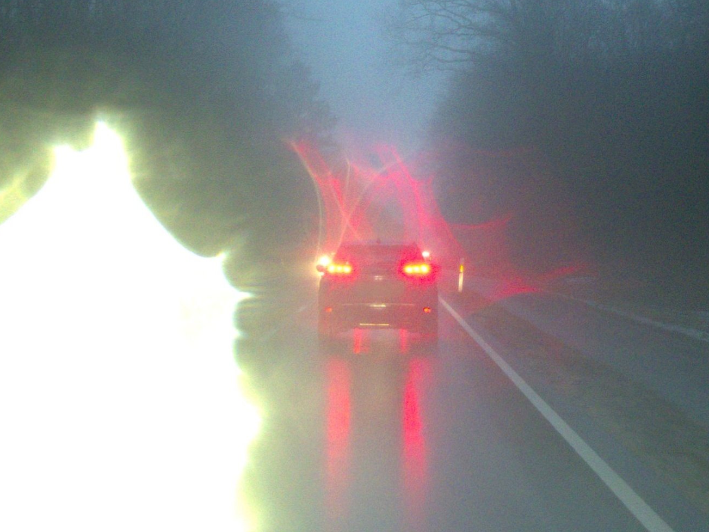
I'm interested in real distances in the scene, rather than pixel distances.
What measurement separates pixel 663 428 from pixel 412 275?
10.3 m

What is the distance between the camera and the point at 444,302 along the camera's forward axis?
26002 millimetres

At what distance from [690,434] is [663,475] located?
269cm

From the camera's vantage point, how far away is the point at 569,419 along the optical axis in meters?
16.3

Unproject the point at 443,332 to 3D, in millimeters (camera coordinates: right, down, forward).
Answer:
(1238, 928, 25950)

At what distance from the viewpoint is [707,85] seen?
199ft

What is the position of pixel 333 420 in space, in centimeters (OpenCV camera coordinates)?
(-29, 213, 2596)

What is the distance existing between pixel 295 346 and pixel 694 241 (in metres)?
35.6

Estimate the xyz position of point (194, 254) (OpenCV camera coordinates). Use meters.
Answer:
(-4.96, -0.36, 57.93)

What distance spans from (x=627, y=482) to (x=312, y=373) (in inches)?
558

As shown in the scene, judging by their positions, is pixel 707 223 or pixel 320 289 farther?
pixel 707 223

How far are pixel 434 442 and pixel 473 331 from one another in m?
1.64

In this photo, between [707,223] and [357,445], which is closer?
[357,445]

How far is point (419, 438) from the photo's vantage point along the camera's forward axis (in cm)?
2588

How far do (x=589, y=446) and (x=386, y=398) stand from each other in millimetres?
11928

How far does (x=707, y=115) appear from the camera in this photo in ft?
199

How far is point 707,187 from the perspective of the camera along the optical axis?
5937 cm

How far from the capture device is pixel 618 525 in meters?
10.5

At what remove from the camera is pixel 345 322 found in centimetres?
2601

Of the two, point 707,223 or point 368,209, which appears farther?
point 707,223

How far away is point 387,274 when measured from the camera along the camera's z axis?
25942mm
